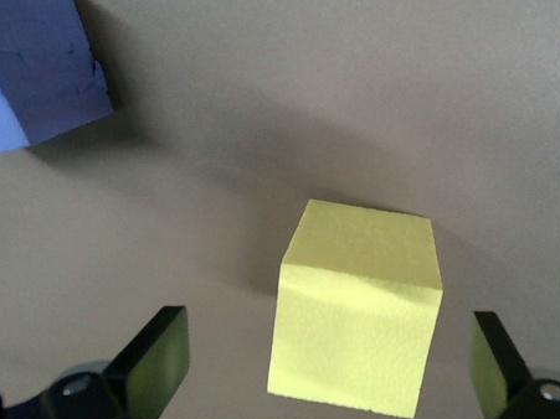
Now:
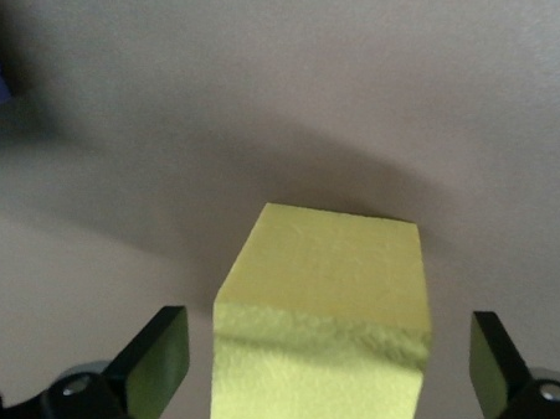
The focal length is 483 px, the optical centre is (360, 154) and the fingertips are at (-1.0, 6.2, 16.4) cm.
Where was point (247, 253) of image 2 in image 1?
[300, 233]
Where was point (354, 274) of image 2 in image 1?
[382, 251]
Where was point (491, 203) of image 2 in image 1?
[489, 203]
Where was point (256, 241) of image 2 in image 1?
[305, 225]
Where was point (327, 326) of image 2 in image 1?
[364, 284]
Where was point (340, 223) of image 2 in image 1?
[369, 216]
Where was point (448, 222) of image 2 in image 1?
[455, 218]
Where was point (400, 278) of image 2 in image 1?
[417, 255]
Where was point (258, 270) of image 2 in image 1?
[310, 245]
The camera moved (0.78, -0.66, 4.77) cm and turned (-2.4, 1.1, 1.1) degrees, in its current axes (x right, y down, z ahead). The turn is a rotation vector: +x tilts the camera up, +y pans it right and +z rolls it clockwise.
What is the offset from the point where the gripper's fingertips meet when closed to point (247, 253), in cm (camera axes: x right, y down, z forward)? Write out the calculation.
In image 1: (300, 233)
Lens distortion: small
With the camera's turn undone = (300, 233) rotated by (2.4, -1.1, -1.1) degrees = (292, 214)
Parallax in x = 292 - 247 = 45 px
Pixels from centre = 292 - 360 = -68 px
Depth = (focal length * move right - pixels from centre * move ahead) / parallax = (483 * 0.78 - (-68) * 4.77) / 45 = (376.74 - (-324.36)) / 45 = 701.1 / 45 = 15.6 cm
Right of the camera = (x - centre x) * depth / focal length = (247 - 360) * 15.6 / 483 = -3.6 cm
Down from the camera = (y - centre y) * depth / focal length = (253 - 154) * 15.6 / 483 = 3.2 cm
From the fingertips = (right, down, depth) - fingertips = (-3.6, 3.2, 15.6) - (-1.0, 6.2, 16.4) = (-2.6, -3.0, -0.8) cm
Between the fingers? no
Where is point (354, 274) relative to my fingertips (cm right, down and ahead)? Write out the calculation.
In image 1: (382, 251)
Lens distortion: small
With the camera's turn undone = (382, 251) rotated by (2.4, -1.1, -1.1) degrees = (374, 230)
Parallax in y = 230 - 274 = -44 px
Pixels from centre = 230 - 154 = 76 px
Depth = (focal length * move down - pixels from centre * move ahead) / parallax = (483 * (-0.66) - 76 * 4.77) / (-44) = (-318.78 - 362.52) / (-44) = -681.3 / (-44) = 15.5 cm
Right of the camera = (x - centre x) * depth / focal length = (354 - 360) * 15.5 / 483 = -0.2 cm
Down from the camera = (y - centre y) * depth / focal length = (274 - 154) * 15.5 / 483 = 3.9 cm
From the fingertips = (right, down, depth) - fingertips = (-0.2, 3.9, 15.5) - (-1.0, 6.2, 16.4) = (0.8, -2.3, -0.9) cm
Between the fingers? no
